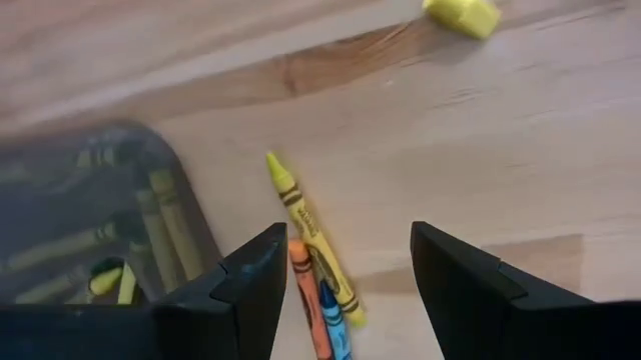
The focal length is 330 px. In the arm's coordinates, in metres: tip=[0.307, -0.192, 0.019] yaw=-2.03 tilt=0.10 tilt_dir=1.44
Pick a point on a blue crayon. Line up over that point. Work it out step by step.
Blue crayon: pixel (337, 329)
Spot straight below the gripper: (353, 202)
Offset right in the picture ≈ -0.007 m
Offset up in the picture ≈ -0.068 m
Picture right, in the arm's axes = (cos(yaw), sin(yaw)) = (cos(-2.03), sin(-2.03)) = (-0.443, -0.896)
Picture up, in the arm's axes = (-sin(yaw), cos(yaw)) = (0.896, -0.443)
Move = offset right × picture right + offset up × picture up = -0.007 × (-0.443, -0.896) + (-0.068) × (0.896, -0.443) = (-0.058, 0.036) m
Target = tip + move = (0.307, -0.192) + (-0.058, 0.036) = (0.249, -0.156) m
Distance to move = √((-0.058)² + 0.036²) = 0.068 m
Lined up before the move (within 0.02 m)? 0.068 ≥ 0.02, so no
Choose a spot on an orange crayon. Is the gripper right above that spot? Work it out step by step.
Orange crayon: pixel (298, 255)
Spot straight below the gripper: (353, 202)
Offset right in the picture ≈ -0.024 m
Offset up in the picture ≈ -0.026 m
Picture right, in the arm's axes = (cos(yaw), sin(yaw)) = (cos(-2.03), sin(-2.03)) = (-0.443, -0.896)
Picture up, in the arm's axes = (-sin(yaw), cos(yaw)) = (0.896, -0.443)
Move = offset right × picture right + offset up × picture up = -0.024 × (-0.443, -0.896) + (-0.026) × (0.896, -0.443) = (-0.013, 0.033) m
Target = tip + move = (0.307, -0.192) + (-0.013, 0.033) = (0.294, -0.159) m
Distance to move = √((-0.013)² + 0.033²) = 0.035 m
Lined up (within 0.02 m)? 0.035 ≥ 0.02, so no
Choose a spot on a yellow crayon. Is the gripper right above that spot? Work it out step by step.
Yellow crayon: pixel (290, 194)
Spot straight below the gripper: (353, 202)
Offset right in the picture ≈ -0.026 m
Offset up in the picture ≈ 0.004 m
Picture right, in the arm's axes = (cos(yaw), sin(yaw)) = (cos(-2.03), sin(-2.03)) = (-0.443, -0.896)
Picture up, in the arm's axes = (-sin(yaw), cos(yaw)) = (0.896, -0.443)
Move = offset right × picture right + offset up × picture up = -0.026 × (-0.443, -0.896) + 0.004 × (0.896, -0.443) = (0.015, 0.022) m
Target = tip + move = (0.307, -0.192) + (0.015, 0.022) = (0.322, -0.170) m
Distance to move = √(0.015² + 0.022²) = 0.027 m
Lined up (within 0.02 m)? 0.027 ≥ 0.02, so no
